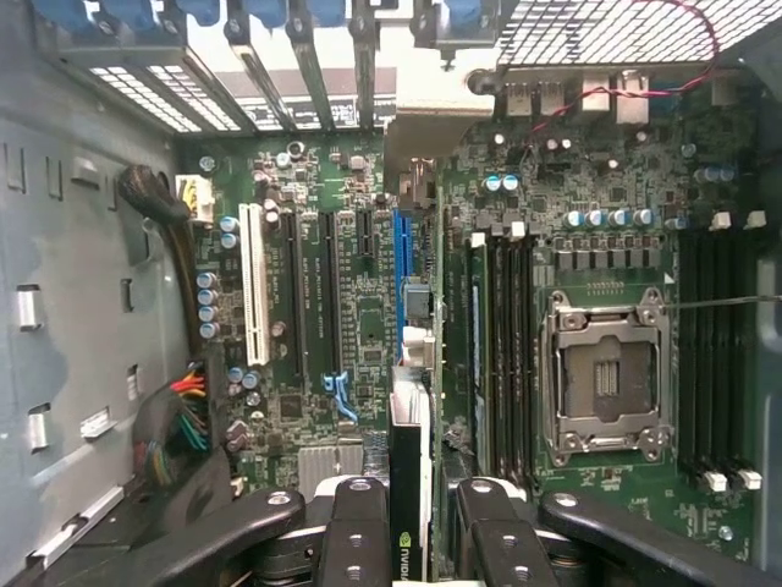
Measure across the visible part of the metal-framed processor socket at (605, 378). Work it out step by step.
Real span ≈ 8.3 cm
Endpoints: (603, 308), (608, 451)
Span in the image = sqrt((608 - 603)^2 + (451 - 308)^2) = 143 px
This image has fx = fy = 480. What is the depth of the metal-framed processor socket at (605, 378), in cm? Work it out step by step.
Depth = focal length * real span / span in the image = 480 * 8.3 / 143 = 27.9 cm
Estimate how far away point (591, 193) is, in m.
0.271
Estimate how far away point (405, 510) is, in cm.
12.1
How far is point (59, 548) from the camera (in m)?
0.152
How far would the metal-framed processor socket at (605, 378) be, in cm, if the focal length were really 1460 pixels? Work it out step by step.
Depth = focal length * real span / span in the image = 1460 * 8.3 / 143 = 84.7 cm
